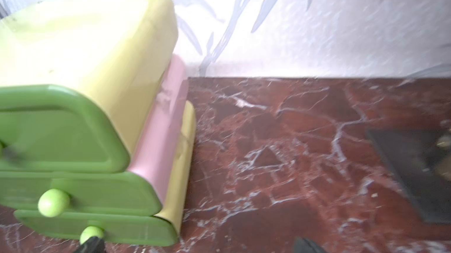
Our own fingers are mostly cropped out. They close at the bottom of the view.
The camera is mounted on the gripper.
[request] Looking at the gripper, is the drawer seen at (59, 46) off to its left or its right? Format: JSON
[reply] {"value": "left"}
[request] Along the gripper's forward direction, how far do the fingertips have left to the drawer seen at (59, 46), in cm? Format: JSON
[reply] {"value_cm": 10.7}
